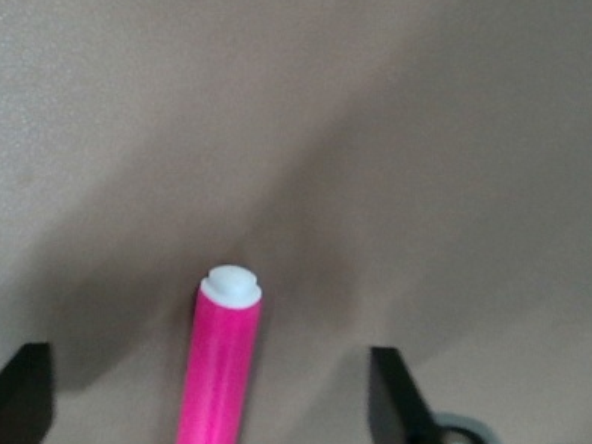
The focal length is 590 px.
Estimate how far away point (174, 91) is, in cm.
13.9
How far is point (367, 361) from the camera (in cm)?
15.9
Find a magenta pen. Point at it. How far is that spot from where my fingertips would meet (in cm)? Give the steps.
Where the fingertips would meet: pixel (215, 366), depth ≈ 16.4 cm
Magenta pen: pixel (219, 408), depth ≈ 14.9 cm
Ahead = object depth - fingertip depth = 14.9 - 16.4 = -1.5 cm
Right of the fingertips ≈ 0.2 cm
Down from the fingertips ≈ 0.6 cm
Distance = sqrt(ahead^2 + right^2 + down^2) = sqrt((-1.5)^2 + 0.2^2 + 0.6^2) = 1.6 cm
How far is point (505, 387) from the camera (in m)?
0.163
